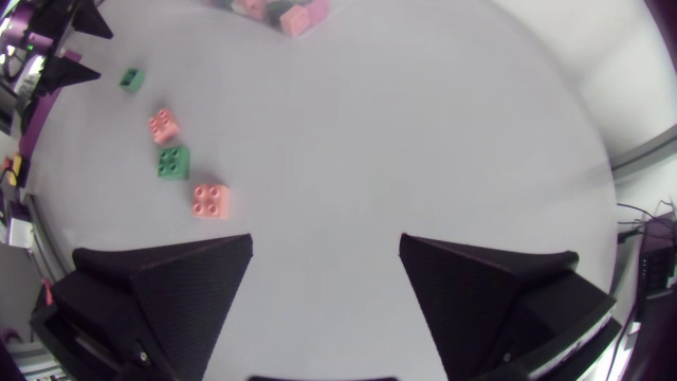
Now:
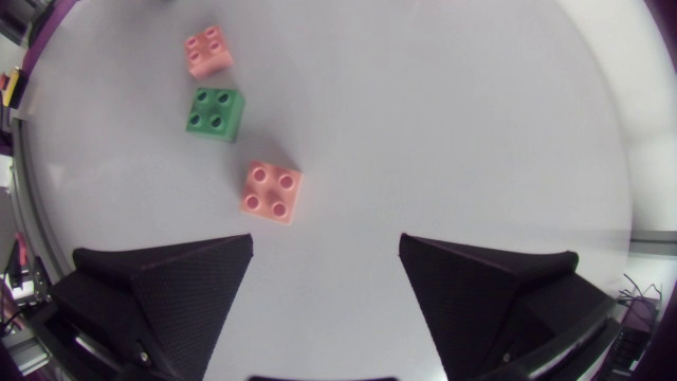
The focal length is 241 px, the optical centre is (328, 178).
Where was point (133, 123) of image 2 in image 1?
[126, 181]
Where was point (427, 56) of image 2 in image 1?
[303, 86]
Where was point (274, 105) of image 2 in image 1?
[206, 150]
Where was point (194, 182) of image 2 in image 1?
[168, 209]
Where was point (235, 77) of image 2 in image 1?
[182, 139]
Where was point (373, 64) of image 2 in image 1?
[263, 106]
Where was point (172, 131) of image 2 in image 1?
[151, 181]
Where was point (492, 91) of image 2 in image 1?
[364, 91]
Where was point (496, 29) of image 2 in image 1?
[370, 37]
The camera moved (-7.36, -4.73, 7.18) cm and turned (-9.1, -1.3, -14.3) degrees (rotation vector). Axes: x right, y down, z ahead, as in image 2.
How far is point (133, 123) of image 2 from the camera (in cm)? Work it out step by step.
Match in image 1: (126, 181)
Lens distortion: too large to triangulate
Depth ≈ 14.9 cm
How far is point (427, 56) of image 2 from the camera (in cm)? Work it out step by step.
Match in image 1: (303, 86)
Lens distortion: too large to triangulate
Depth ≈ 16.9 cm
